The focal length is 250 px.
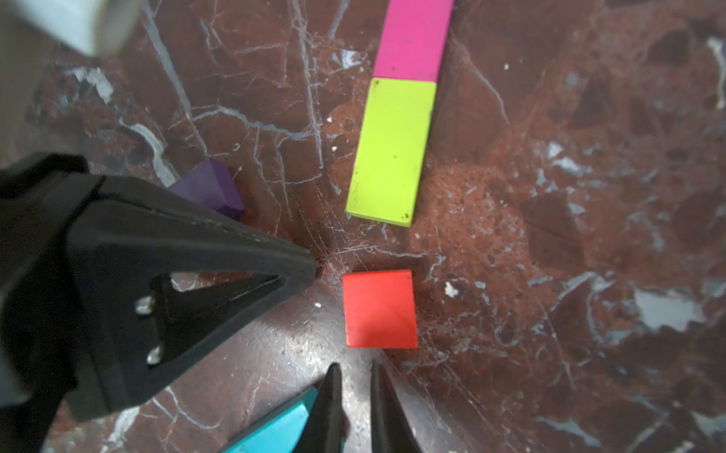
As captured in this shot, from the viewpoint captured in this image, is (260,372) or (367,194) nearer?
(367,194)

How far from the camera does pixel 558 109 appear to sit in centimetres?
11.2

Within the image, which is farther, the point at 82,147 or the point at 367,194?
the point at 82,147

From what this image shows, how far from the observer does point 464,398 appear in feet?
0.364

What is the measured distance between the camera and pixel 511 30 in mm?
120

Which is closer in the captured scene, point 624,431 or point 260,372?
point 624,431

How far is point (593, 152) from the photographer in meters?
0.108

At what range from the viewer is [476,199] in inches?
4.61

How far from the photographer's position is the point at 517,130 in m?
0.116

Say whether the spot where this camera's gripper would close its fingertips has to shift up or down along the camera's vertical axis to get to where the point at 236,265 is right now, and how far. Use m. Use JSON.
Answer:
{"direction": "up", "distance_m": 0.038}

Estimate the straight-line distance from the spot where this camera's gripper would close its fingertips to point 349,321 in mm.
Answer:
20

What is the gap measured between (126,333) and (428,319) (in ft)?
0.363

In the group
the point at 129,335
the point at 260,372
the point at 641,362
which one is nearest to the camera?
the point at 129,335

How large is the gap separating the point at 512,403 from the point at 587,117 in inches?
4.66

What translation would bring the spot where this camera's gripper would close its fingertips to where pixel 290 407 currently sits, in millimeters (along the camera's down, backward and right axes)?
(25, -20, -30)

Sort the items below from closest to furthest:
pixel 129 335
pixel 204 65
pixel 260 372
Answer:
pixel 129 335 → pixel 260 372 → pixel 204 65

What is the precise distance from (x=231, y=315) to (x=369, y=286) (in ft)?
0.191

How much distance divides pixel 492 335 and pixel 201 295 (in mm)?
131

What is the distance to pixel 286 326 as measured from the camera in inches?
5.24

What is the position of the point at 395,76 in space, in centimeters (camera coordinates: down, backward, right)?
(-6.4, -11.5, 1.8)

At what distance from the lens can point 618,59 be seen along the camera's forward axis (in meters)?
0.109

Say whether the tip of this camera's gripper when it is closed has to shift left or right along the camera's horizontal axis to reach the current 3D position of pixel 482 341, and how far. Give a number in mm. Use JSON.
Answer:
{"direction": "right", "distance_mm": 55}

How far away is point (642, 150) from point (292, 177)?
15.6 centimetres

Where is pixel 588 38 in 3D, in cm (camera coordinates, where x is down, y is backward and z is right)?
(-7.8, -11.2, 10.3)

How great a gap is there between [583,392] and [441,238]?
0.257ft

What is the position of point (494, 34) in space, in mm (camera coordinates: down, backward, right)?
(-86, -121, 66)

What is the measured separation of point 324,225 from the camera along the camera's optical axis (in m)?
0.133
